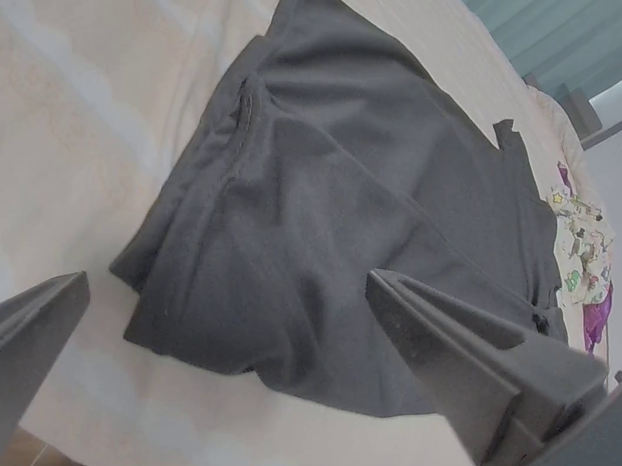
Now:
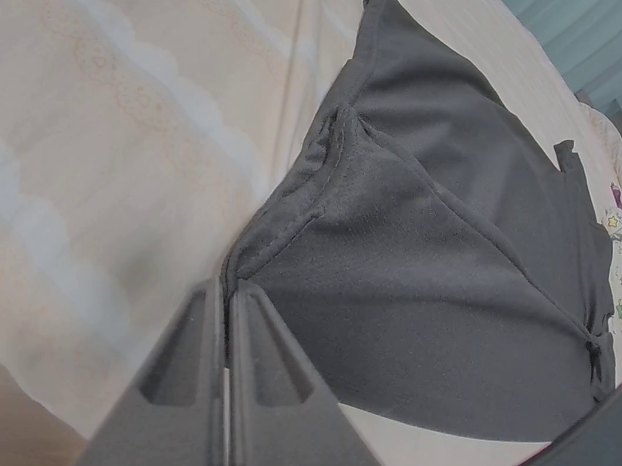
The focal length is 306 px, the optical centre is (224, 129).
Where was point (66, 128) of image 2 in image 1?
out of view
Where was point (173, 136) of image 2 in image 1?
[60, 111]
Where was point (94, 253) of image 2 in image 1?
out of view
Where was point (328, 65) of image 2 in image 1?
[235, 41]
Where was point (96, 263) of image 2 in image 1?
out of view
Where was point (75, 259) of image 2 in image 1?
out of view
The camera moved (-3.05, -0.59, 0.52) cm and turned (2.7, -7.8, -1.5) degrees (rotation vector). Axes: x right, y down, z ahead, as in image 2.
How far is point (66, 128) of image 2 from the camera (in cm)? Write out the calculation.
In image 1: out of view, so can't triangulate
Depth ≈ 10.6 cm
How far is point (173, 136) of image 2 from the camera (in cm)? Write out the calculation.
In image 1: (60, 111)
Lens distortion: too large to triangulate
Depth ≈ 12.0 cm
